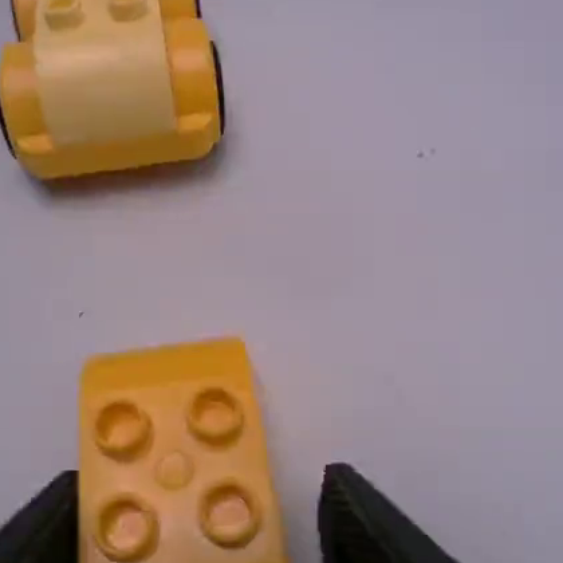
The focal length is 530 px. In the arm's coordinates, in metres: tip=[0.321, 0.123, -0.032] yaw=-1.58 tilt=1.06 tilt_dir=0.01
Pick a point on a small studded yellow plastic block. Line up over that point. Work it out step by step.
Small studded yellow plastic block: at (174, 472)
Spot straight below the gripper: (207, 497)
Offset right in the image: about -0.004 m
Offset up in the image: about 0.001 m
Image right, in the arm's axes = (cos(yaw), sin(yaw)) = (cos(-1.58), sin(-1.58)) = (-0.009, -1.000)
Image up, in the arm's axes = (-sin(yaw), cos(yaw)) = (1.000, -0.009)
Move = offset right * image right + offset up * image up = -0.004 * (-0.009, -1.000) + 0.001 * (1.000, -0.009) = (0.001, 0.004) m
Target = tip + move = (0.321, 0.123) + (0.001, 0.004) = (0.322, 0.127) m
Length of the move = sqrt(0.001^2 + 0.004^2) = 0.004 m
Lined up before moving (within 0.02 m)? 0.004 < 0.02, so yes
